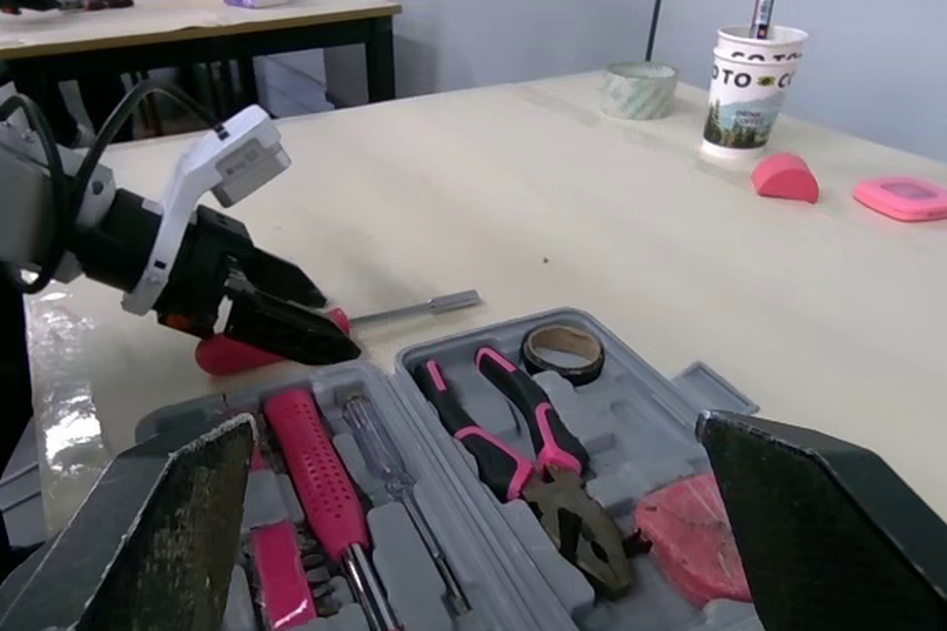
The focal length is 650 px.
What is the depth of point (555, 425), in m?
0.292
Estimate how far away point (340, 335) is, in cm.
35.2
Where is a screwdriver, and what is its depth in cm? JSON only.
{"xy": [220, 353], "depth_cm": 34.4}
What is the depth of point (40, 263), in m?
0.301
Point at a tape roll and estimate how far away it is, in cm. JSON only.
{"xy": [638, 87], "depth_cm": 68.6}
